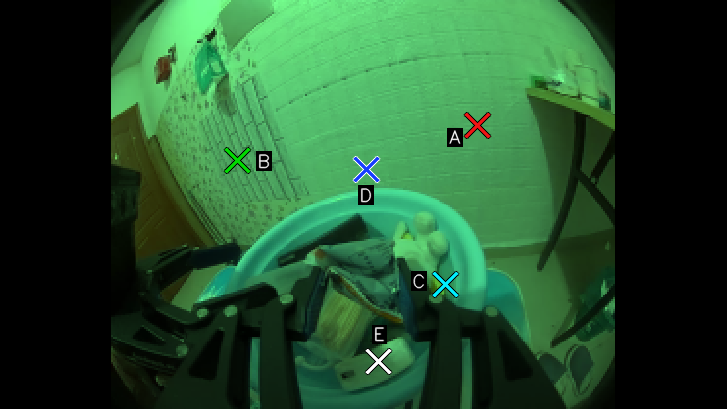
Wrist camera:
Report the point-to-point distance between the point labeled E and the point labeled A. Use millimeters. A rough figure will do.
The point labeled E and the point labeled A are 621 mm apart.
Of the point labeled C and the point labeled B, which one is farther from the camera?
Seen from the camera, of the point labeled B and the point labeled C the further one is the point labeled B.
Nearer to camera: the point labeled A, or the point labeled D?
Checking the point labeled A against the point labeled D, the one with less depth is the point labeled A.
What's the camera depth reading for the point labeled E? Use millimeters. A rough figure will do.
The camera is separated from the point labeled E by 90 mm.
